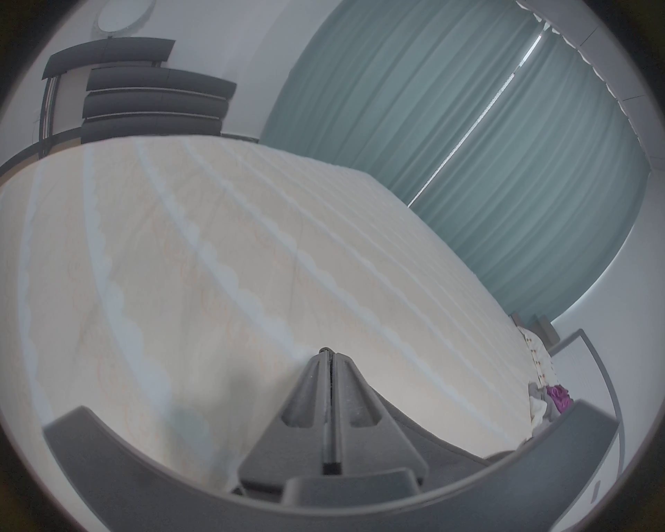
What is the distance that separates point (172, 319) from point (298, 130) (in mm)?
1940

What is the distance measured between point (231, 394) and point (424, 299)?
0.290m

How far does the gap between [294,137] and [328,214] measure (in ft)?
5.715

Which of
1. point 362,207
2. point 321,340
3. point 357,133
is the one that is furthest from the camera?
point 357,133

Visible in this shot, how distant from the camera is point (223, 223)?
0.508ft

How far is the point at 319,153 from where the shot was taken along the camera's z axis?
1.475m

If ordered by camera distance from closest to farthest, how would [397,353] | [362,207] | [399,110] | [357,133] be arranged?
[397,353], [362,207], [399,110], [357,133]

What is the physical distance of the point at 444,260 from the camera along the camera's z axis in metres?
0.577

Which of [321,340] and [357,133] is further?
[357,133]

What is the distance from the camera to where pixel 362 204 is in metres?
0.456

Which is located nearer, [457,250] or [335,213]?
[335,213]

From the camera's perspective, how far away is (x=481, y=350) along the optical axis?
28.7 cm

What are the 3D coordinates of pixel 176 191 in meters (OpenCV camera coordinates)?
(-0.164, -0.078, 0.143)

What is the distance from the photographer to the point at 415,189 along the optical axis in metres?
1.201

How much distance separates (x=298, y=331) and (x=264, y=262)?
0.068 m

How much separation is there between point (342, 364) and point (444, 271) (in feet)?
1.677

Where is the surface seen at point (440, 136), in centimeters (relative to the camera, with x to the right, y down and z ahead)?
(76.1, -91.1, 96.8)

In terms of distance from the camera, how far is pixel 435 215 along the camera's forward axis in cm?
118.2

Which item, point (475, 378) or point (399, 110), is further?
point (399, 110)

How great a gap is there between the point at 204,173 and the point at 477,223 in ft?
4.900

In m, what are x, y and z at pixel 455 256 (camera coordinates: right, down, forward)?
(0.680, -0.053, 0.865)

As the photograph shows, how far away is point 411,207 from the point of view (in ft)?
4.120

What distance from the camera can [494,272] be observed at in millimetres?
1091
